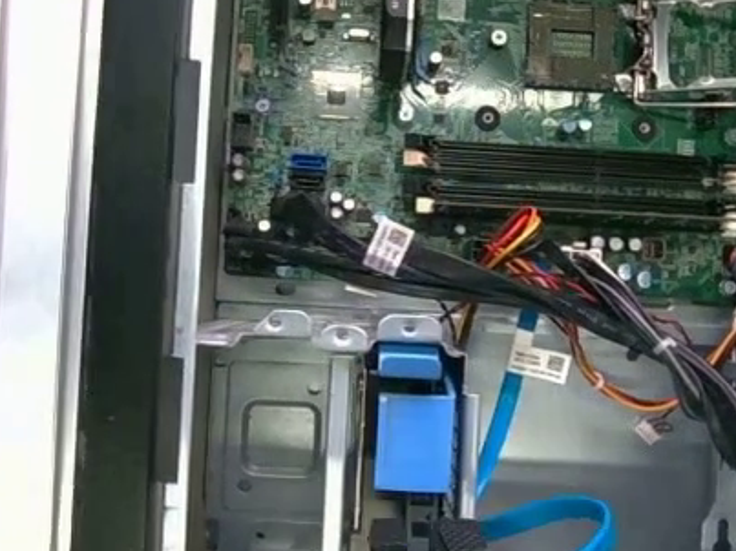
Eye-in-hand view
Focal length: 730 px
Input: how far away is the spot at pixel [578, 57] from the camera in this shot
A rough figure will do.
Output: 34 centimeters
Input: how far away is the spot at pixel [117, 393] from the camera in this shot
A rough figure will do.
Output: 18 centimeters
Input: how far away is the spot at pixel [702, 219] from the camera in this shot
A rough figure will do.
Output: 33 centimeters
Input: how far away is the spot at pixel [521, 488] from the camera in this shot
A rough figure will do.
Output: 36 centimeters
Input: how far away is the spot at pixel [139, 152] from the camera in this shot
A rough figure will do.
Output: 18 centimeters
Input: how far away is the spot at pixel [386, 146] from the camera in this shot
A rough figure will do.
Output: 34 centimeters
